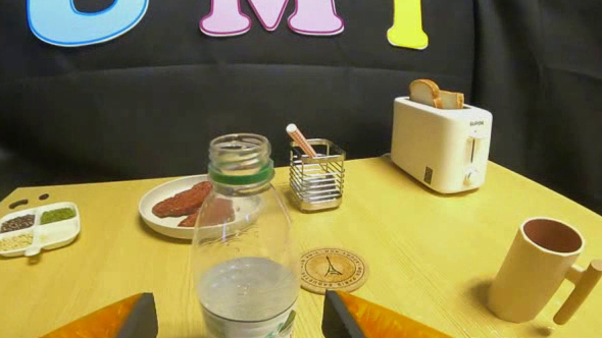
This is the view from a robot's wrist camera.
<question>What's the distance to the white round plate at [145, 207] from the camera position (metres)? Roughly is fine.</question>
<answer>0.52 metres</answer>
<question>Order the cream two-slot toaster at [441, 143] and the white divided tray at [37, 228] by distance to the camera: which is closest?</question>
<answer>The white divided tray</answer>
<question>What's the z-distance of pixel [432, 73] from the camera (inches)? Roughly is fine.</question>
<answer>37 inches</answer>
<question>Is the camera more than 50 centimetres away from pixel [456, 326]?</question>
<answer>No</answer>
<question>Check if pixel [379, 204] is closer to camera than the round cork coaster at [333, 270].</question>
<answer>No</answer>
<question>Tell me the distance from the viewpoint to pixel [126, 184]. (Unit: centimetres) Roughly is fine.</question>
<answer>63 centimetres</answer>
